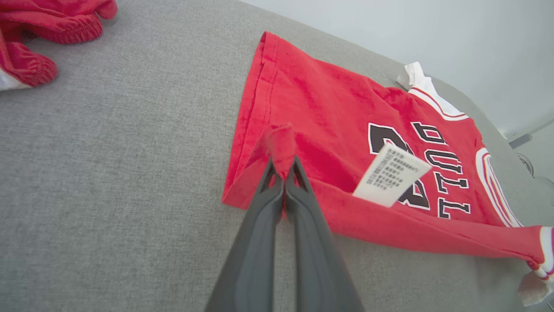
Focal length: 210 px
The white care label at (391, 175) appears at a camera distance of 10.7 centimetres.
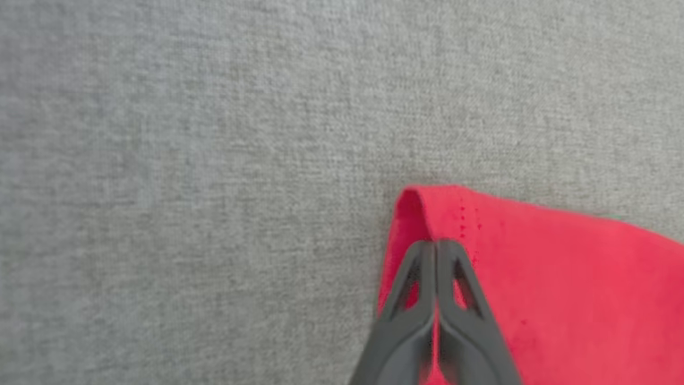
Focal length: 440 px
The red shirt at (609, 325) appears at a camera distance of 11.9 centimetres.
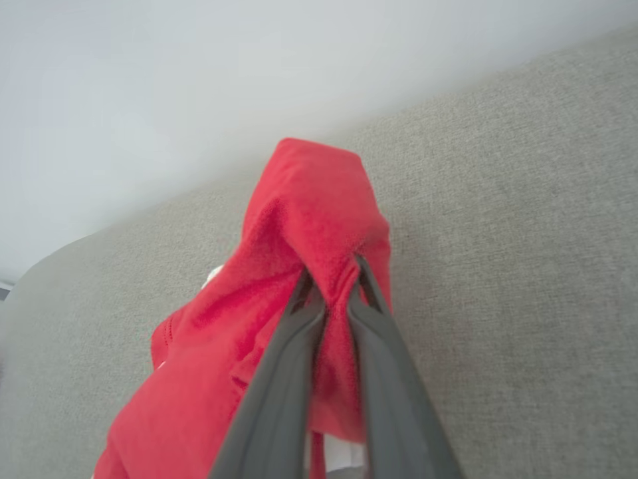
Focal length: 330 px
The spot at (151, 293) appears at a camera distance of 28.8 centimetres.
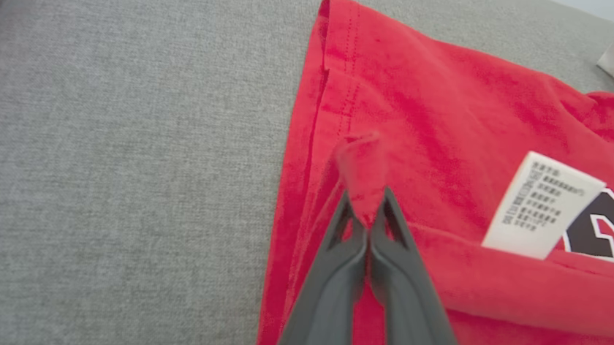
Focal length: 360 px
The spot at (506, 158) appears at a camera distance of 17.8 centimetres.
